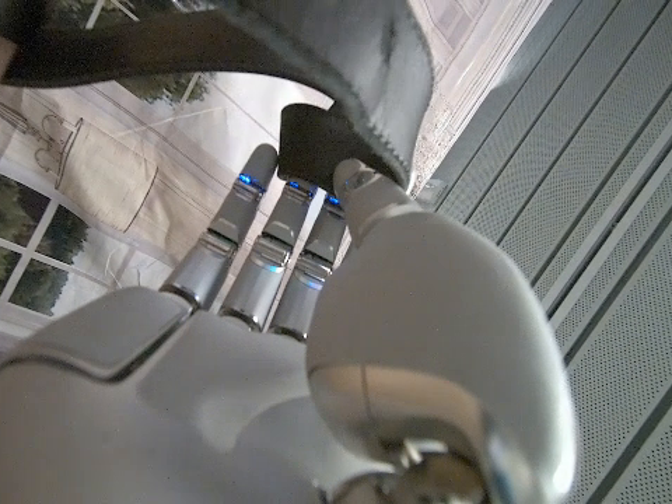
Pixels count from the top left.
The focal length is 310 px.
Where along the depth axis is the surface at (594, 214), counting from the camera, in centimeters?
117.1 cm
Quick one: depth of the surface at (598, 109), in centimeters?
137.3 cm
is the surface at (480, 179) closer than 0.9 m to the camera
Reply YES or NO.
NO
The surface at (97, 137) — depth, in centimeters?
39.7 cm
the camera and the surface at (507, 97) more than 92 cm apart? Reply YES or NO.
YES
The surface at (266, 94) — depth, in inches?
17.9 in
